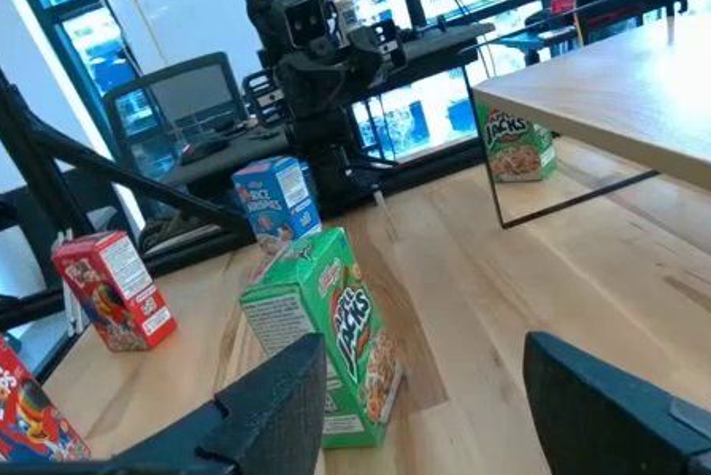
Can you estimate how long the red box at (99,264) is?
It's about 0.131 m long.
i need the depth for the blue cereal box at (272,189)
It's roughly 0.573 m from the lens.
